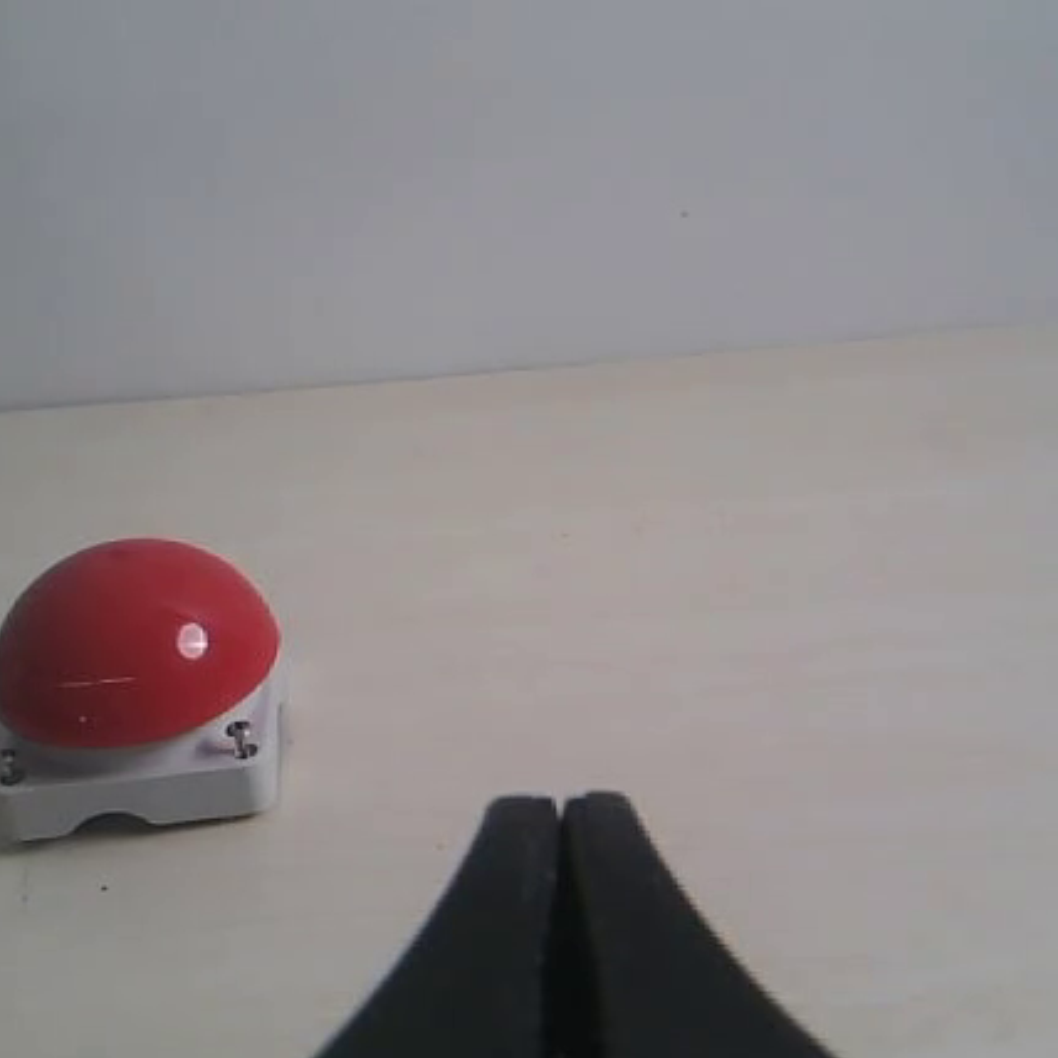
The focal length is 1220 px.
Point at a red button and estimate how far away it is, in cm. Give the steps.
Pixel: (137, 646)
Endpoints: (131, 539), (139, 818)
Span in the image = sqrt((139 - 131)^2 + (818 - 539)^2) = 279 px
Actual span ≈ 8.9 cm
Depth = focal length * actual span / span in the image = 1220 * 8.9 / 279 = 38.9 cm
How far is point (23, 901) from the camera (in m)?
0.38
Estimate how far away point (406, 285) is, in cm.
66.3
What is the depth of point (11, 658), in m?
0.37
